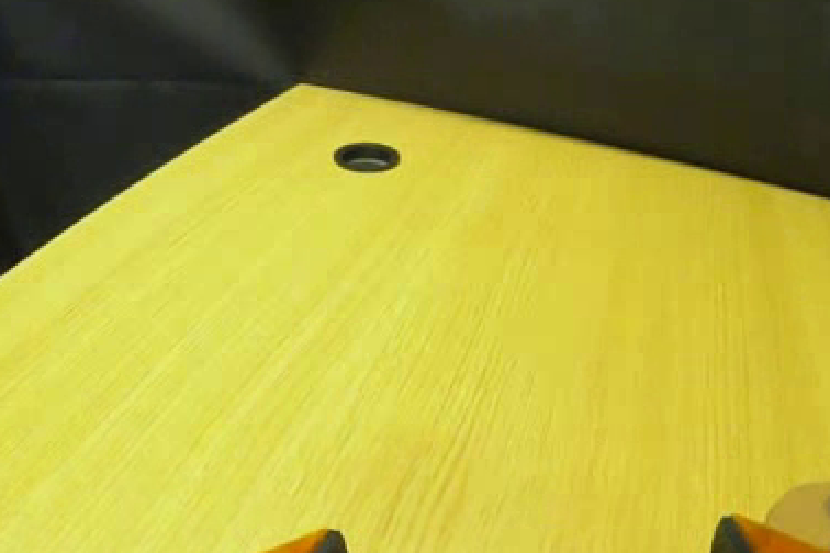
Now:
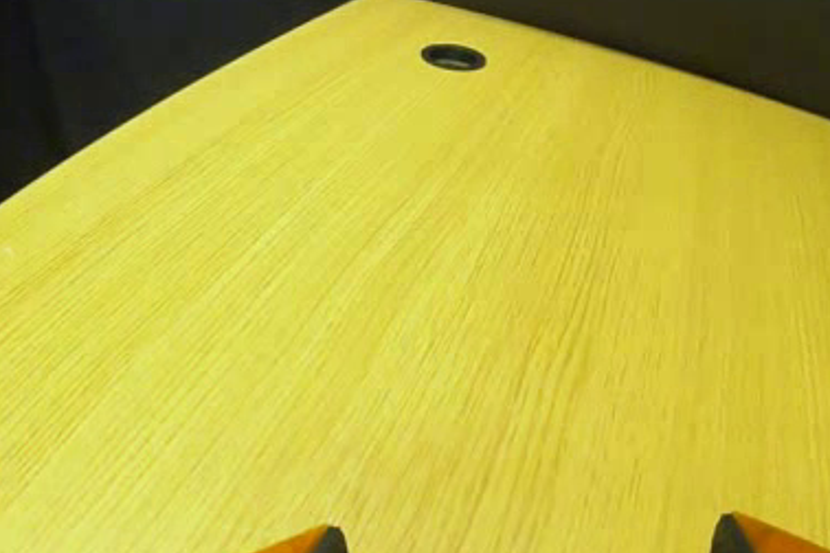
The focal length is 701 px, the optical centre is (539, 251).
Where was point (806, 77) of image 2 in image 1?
[740, 141]
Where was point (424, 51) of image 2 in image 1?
[338, 152]
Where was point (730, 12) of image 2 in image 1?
[652, 80]
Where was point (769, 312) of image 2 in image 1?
[688, 414]
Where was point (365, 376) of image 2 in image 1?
[254, 514]
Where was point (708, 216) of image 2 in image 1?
[626, 310]
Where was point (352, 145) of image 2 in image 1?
[256, 261]
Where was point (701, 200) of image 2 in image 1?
[620, 293]
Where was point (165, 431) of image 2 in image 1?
out of view
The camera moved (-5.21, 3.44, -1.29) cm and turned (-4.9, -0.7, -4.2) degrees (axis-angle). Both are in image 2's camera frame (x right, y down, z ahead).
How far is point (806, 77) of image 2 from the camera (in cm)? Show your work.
In image 1: (740, 141)
Lens distortion: too large to triangulate
Estimated depth ~ 59.7 cm
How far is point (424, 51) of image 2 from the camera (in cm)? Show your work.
In image 1: (338, 152)
Lens distortion: too large to triangulate
Estimated depth ~ 55.7 cm
